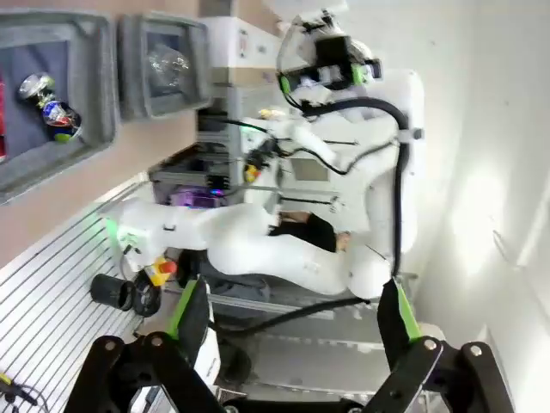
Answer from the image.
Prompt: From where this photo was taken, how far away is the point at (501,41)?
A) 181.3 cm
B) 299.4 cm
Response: A

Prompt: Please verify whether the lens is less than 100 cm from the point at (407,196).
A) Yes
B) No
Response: A

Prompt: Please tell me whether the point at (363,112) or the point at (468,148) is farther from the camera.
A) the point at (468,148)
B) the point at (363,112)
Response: A

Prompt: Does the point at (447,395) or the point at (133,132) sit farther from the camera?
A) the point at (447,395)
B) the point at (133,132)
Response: B

